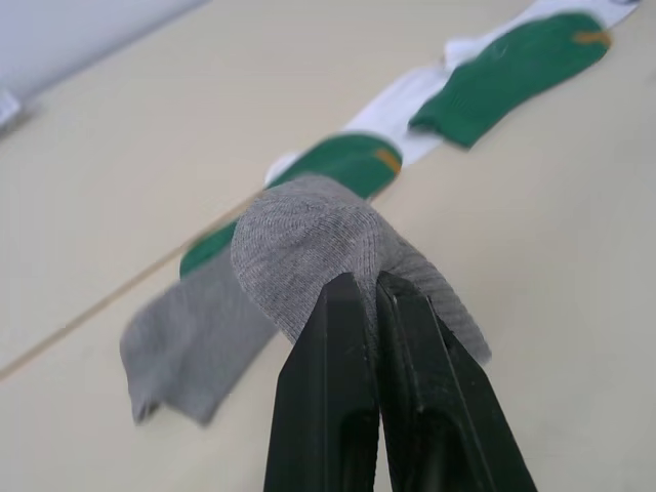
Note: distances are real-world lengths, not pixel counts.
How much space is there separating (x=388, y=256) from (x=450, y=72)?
0.334 m

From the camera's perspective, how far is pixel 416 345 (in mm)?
67

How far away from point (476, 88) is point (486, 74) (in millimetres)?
20

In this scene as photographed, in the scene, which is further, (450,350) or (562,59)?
(562,59)

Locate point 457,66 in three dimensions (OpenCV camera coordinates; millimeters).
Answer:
(119, -164, 369)

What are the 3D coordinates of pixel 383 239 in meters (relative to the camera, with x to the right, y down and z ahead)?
(0.015, -0.002, 0.110)

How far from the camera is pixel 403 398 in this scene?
6.2 cm

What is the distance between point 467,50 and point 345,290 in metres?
0.383

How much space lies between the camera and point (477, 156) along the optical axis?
327mm

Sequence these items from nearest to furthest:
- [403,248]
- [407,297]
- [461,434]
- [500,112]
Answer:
[461,434] → [407,297] → [403,248] → [500,112]

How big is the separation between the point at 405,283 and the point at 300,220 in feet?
0.127

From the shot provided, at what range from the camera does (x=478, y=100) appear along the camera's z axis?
1.108 feet

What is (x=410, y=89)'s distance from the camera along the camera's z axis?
0.389 meters

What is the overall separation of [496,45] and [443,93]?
0.081 metres

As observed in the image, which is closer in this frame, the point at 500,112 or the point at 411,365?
the point at 411,365

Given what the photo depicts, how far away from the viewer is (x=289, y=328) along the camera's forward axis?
112 mm

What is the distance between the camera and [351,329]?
2.75 inches

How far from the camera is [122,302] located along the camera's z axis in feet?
0.994

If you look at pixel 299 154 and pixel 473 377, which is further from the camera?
pixel 299 154

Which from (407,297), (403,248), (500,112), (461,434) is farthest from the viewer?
(500,112)

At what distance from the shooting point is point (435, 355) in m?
0.066

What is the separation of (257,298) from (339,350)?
0.052 m

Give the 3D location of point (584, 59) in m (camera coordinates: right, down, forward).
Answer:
(0.227, -0.164, 0.353)
